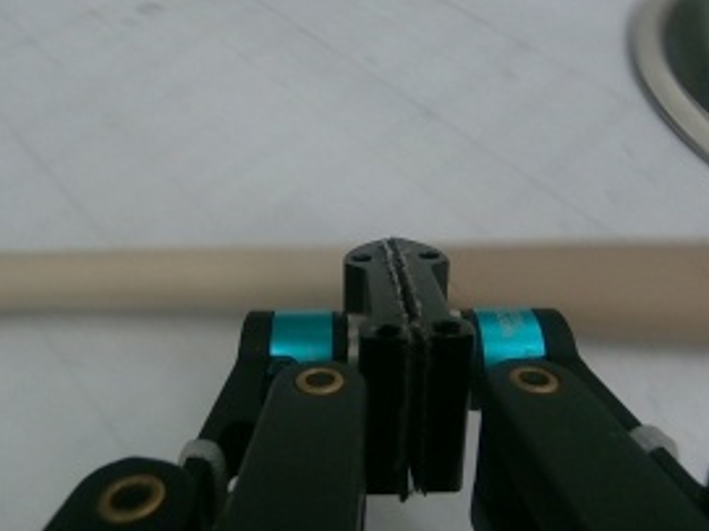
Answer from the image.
Prompt: how far behind the point at column 466, row 323, depth-wise, is the point at column 17, row 409?
Response: Behind the point at column 466, row 323, at a greater camera distance, sits the point at column 17, row 409, by 4.1 cm.

Prompt: So how far away from us is the point at column 545, row 205 in this picture?
Response: The range from the camera to the point at column 545, row 205 is 14.8 cm.

Prompt: How far back from the lens is the handle near column 613, row 291?
Response: The estimated depth of the handle near column 613, row 291 from the camera is 11.2 cm.

Prompt: Which is farther away in this picture, the point at column 173, row 315 or the point at column 359, row 24?
Response: In this photo, of the point at column 173, row 315 and the point at column 359, row 24, the more distant one is the point at column 359, row 24.

Prompt: How far into the scene is the point at column 95, row 64, counting from the camera?
Response: Looking through the camera, the point at column 95, row 64 is about 18.1 cm away.

